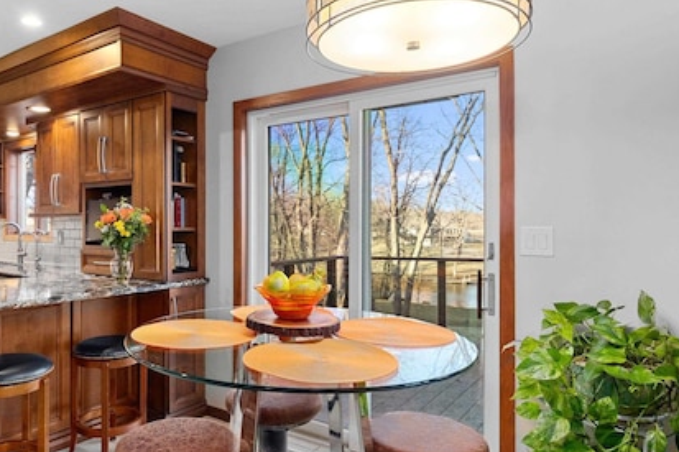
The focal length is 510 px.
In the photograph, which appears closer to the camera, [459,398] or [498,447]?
[498,447]

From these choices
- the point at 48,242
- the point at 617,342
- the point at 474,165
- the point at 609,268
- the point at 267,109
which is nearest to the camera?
the point at 617,342

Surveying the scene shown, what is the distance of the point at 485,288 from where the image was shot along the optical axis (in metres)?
2.65

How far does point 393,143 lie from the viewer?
315 cm

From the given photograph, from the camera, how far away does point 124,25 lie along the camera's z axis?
295 cm

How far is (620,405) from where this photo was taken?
1830mm

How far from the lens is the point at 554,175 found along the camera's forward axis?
8.04 feet

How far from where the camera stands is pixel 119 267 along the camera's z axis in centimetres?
326

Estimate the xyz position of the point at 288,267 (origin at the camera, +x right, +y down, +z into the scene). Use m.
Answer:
(-0.37, 0.29, 3.56)

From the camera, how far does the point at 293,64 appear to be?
3.24m

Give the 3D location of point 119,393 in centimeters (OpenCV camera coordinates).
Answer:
(-144, 109, 316)

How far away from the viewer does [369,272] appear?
10.2 ft

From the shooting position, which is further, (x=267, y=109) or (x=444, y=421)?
(x=267, y=109)

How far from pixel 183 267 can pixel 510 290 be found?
2.16 meters

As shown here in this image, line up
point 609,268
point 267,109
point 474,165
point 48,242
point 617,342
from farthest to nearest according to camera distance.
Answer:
point 48,242 → point 267,109 → point 474,165 → point 609,268 → point 617,342

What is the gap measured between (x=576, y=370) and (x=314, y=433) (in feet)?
5.89

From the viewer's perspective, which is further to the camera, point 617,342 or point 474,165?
point 474,165

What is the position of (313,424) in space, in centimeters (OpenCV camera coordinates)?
(-18, 126, 321)

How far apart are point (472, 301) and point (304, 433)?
1.46 m

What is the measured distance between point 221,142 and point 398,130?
4.11 feet

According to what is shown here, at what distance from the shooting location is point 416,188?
10.5 ft

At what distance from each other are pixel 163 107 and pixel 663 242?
111 inches

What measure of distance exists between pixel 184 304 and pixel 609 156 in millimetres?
2590
